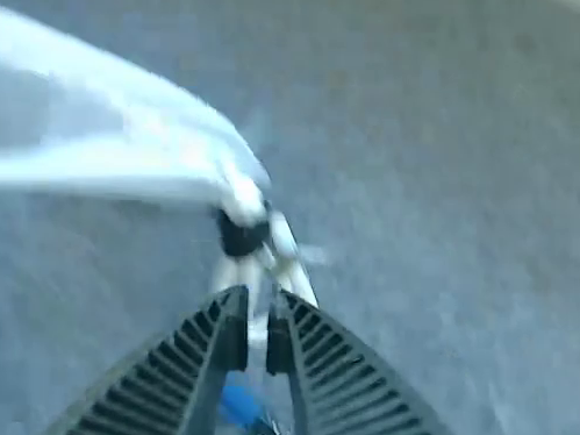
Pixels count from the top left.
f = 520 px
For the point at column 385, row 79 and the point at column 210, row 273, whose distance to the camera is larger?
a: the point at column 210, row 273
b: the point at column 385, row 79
b
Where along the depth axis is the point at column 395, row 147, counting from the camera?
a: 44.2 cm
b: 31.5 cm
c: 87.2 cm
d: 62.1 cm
b
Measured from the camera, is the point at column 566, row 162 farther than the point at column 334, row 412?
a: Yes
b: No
a
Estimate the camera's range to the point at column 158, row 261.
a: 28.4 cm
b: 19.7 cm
a
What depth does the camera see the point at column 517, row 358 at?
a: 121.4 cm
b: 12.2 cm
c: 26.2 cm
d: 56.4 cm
c
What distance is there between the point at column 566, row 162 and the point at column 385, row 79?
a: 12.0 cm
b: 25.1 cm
a
